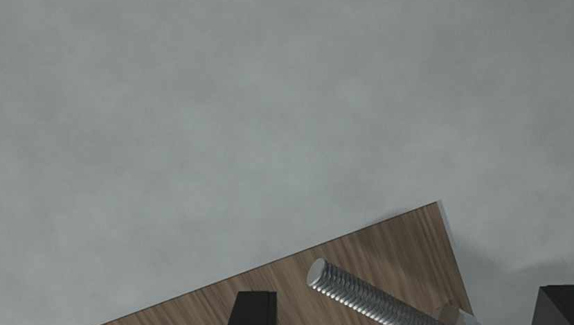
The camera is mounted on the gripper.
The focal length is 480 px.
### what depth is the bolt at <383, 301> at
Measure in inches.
Approximately 12.1 in

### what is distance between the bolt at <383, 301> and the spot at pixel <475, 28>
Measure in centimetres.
Approximately 17.7 cm

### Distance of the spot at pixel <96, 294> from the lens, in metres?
Approximately 0.337 m

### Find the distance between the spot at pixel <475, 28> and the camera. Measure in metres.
Approximately 0.275 m

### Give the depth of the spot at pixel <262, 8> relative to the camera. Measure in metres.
Approximately 0.268 m

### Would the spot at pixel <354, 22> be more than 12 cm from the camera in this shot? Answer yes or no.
Yes

